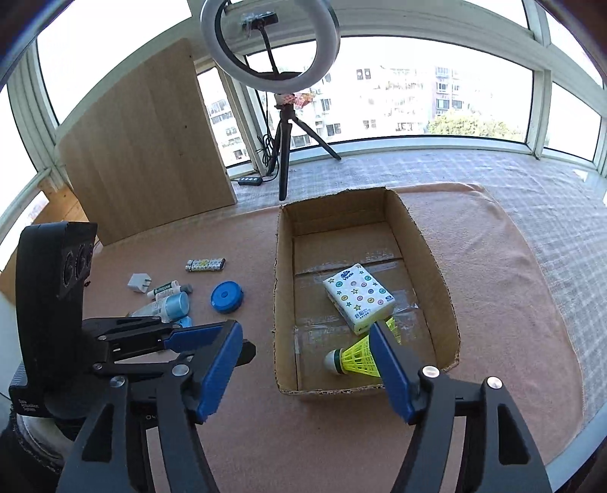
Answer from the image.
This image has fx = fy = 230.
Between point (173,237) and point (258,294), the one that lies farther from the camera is point (173,237).
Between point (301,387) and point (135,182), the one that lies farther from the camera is point (135,182).
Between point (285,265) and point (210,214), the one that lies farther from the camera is point (210,214).
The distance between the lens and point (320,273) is 320 mm.
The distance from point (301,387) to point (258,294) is 147 mm.
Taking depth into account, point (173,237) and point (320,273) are 367 mm apart.
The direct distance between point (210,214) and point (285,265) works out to 304 mm.
